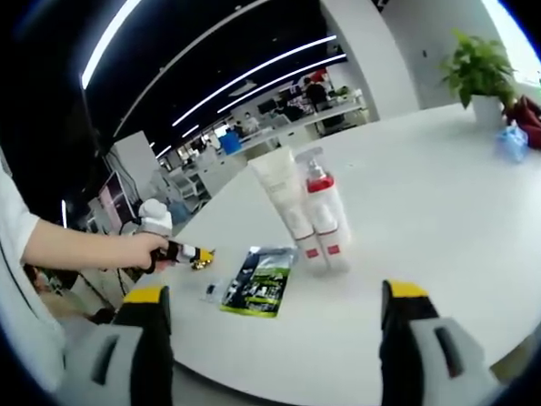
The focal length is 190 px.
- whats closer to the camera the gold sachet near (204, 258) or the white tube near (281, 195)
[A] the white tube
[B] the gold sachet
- A
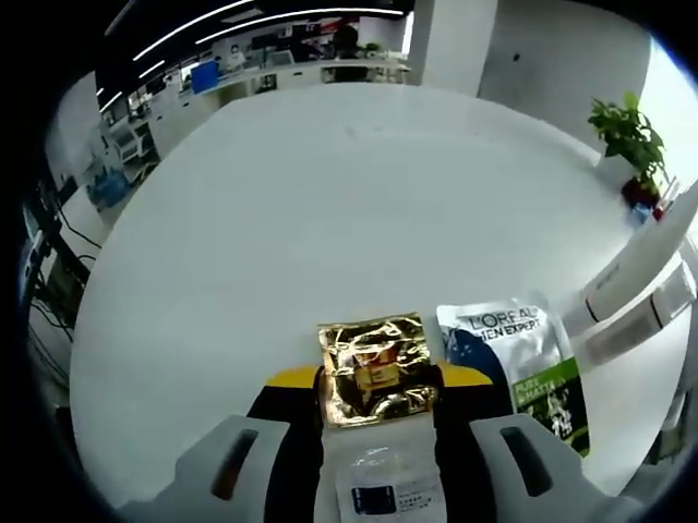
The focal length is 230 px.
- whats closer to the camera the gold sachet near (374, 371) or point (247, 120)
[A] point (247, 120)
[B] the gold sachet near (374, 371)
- B
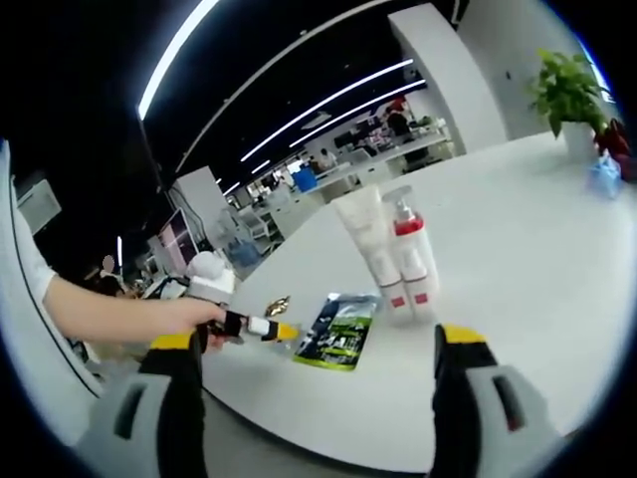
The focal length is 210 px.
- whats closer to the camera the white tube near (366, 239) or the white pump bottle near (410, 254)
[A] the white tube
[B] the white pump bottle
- B
